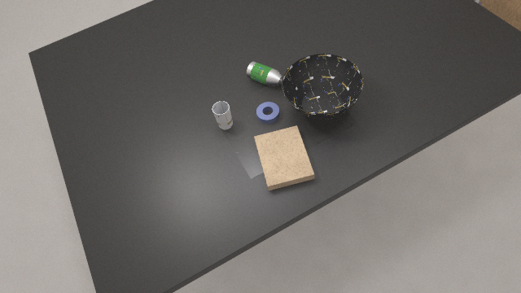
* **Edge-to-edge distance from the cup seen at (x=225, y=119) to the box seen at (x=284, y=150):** 9.2 centimetres
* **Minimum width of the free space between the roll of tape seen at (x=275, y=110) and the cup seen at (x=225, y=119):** 7.5 centimetres
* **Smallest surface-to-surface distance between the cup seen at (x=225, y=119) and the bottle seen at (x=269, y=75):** 15.4 centimetres
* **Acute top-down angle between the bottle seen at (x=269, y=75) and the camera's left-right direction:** 33 deg
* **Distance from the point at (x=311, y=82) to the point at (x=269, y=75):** 13.0 centimetres
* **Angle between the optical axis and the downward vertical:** 34 deg
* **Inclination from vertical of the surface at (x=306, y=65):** 23 deg
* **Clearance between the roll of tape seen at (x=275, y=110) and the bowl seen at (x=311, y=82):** 4.6 centimetres
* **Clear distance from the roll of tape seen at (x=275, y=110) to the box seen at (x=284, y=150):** 4.9 centimetres
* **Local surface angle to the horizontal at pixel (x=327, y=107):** 0 deg
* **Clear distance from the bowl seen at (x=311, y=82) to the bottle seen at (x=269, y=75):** 3.6 centimetres
